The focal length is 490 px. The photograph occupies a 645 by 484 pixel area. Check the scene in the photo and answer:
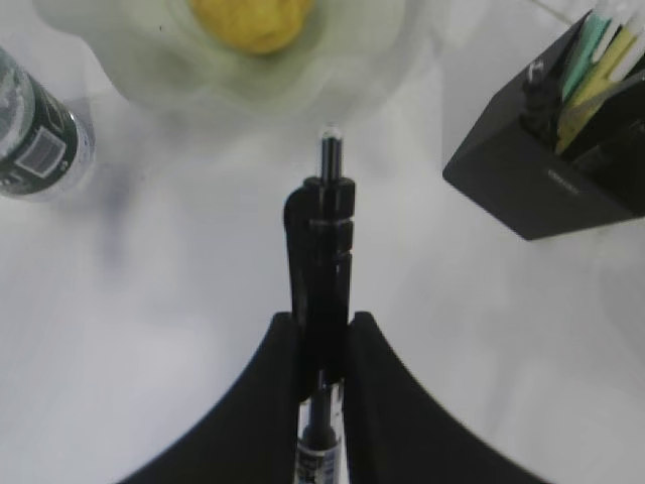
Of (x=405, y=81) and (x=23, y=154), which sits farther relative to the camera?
(x=405, y=81)

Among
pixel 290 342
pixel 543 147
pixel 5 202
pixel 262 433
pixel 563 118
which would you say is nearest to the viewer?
pixel 262 433

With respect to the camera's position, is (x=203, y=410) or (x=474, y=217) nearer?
(x=203, y=410)

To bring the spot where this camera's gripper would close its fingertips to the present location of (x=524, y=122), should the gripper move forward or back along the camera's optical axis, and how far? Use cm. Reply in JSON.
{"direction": "forward", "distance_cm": 11.0}

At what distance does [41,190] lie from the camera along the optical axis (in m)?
0.27

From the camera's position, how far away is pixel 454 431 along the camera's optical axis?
0.233ft

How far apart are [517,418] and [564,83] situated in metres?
0.20

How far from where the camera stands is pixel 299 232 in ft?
0.36

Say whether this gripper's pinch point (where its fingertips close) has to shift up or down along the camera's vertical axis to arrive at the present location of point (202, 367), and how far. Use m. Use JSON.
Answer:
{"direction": "down", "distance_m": 0.061}

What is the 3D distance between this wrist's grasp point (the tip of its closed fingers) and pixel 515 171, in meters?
0.18

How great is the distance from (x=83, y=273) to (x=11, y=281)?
1.59 inches

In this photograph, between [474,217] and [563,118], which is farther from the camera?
[474,217]

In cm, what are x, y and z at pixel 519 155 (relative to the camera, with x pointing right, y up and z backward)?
(9.8, 3.4, -25.0)

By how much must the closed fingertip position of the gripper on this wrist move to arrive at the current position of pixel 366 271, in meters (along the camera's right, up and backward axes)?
(0.028, -0.006, -0.195)

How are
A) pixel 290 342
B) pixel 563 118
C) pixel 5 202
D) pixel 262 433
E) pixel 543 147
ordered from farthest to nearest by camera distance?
pixel 5 202 > pixel 563 118 > pixel 543 147 > pixel 290 342 > pixel 262 433

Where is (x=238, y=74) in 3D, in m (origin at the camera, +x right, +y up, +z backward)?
(-0.056, 0.097, -0.323)

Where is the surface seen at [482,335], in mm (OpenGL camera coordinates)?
(101, -72, -317)

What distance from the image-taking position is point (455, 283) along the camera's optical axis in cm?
32.0

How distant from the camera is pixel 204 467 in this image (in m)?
0.06

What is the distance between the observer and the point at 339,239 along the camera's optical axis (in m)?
0.11

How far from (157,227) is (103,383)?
9.6 centimetres

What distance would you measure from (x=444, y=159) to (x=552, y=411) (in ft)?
0.57

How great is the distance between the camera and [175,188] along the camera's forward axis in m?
0.31

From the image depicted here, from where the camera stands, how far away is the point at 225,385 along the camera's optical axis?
0.30 m

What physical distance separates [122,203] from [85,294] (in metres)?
0.06

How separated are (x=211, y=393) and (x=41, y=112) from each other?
0.585 feet

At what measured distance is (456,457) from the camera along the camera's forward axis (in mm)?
64
